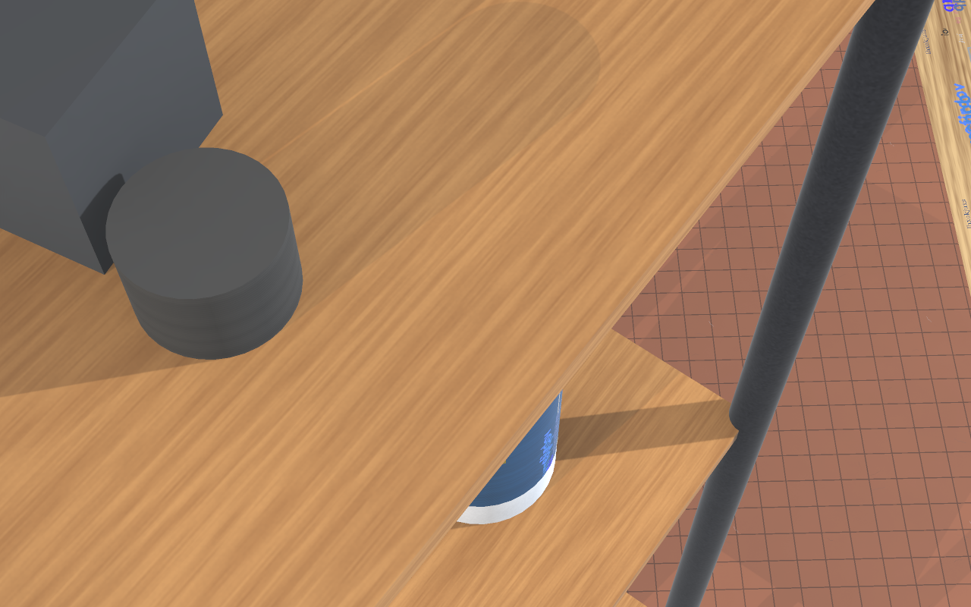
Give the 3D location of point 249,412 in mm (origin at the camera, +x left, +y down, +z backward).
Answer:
(40, 18, -240)

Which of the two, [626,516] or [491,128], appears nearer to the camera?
[491,128]

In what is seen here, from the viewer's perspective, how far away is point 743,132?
0.270m

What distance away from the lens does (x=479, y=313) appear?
9.83 inches

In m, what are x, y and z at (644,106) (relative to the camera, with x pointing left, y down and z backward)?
(-0.030, -0.038, -0.273)

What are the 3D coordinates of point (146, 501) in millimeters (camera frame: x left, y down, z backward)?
(55, 32, -232)

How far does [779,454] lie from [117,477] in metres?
0.808

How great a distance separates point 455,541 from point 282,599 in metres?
0.250

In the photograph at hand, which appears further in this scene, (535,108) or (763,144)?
(763,144)

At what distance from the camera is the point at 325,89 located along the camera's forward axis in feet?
0.903

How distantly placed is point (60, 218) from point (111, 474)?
0.045 metres

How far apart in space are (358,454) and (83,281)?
0.198 ft

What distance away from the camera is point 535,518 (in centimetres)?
47.4

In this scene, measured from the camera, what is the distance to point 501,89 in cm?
27.5

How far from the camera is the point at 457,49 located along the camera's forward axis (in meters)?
0.280

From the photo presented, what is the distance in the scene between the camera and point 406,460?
0.235m

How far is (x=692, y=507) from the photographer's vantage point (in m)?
0.973

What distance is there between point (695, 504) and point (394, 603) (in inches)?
21.46

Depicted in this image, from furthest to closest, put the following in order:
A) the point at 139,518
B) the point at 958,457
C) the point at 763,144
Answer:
1. the point at 763,144
2. the point at 958,457
3. the point at 139,518

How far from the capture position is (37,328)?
0.248m

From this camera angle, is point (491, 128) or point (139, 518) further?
point (491, 128)

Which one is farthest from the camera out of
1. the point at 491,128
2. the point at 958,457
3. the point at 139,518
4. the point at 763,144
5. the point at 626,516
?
the point at 763,144

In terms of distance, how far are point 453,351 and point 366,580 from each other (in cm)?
4.3
